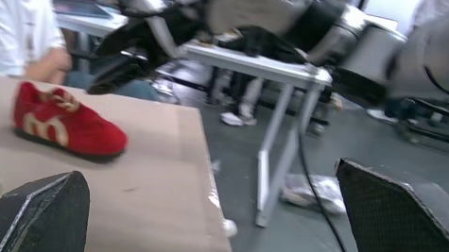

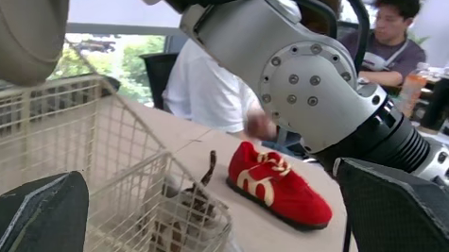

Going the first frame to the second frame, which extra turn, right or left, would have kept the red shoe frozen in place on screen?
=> right
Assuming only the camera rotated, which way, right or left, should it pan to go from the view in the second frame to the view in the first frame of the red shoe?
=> right
